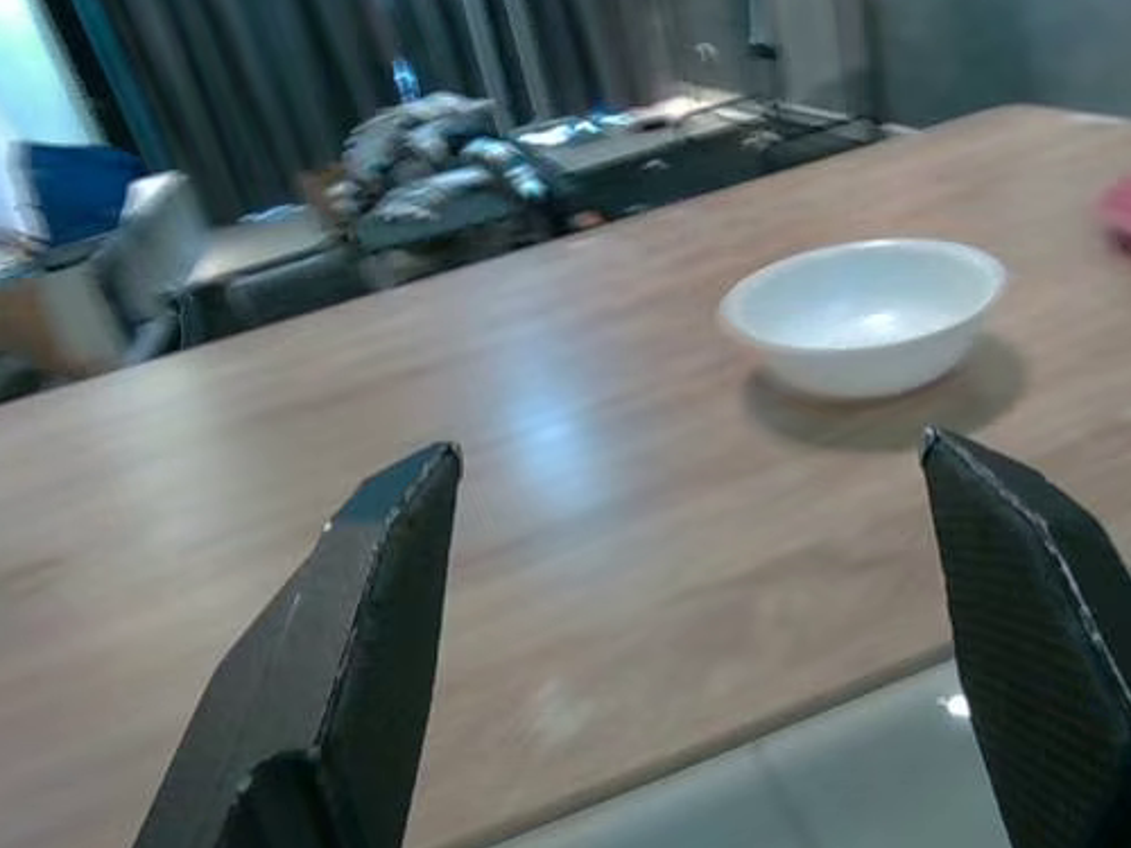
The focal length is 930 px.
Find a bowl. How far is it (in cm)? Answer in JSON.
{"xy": [860, 317], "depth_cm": 52.4}
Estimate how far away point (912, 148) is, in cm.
91.2
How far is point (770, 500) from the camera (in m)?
0.399
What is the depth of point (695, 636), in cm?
33.0
